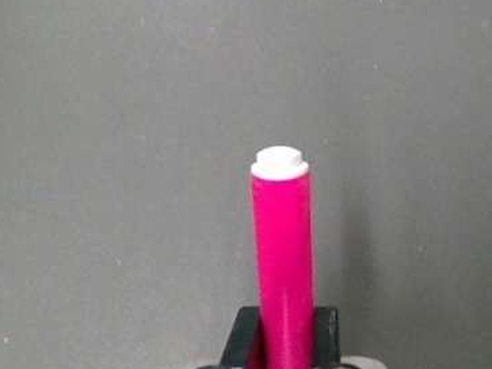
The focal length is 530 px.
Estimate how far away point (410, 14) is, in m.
0.35
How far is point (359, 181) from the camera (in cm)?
30.8
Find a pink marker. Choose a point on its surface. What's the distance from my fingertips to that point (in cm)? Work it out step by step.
Where the fingertips would meet: pixel (289, 362), depth ≈ 16.4 cm
Pink marker: pixel (285, 281), depth ≈ 14.1 cm
Ahead = object depth - fingertip depth = 14.1 - 16.4 = -2.3 cm
Right of the fingertips ≈ 0.0 cm
Down from the fingertips ≈ -3.1 cm
Total distance = sqrt(ahead^2 + right^2 + down^2) = sqrt((-2.3)^2 + 0.0^2 + (-3.1)^2) = 3.9 cm
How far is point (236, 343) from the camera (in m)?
0.14
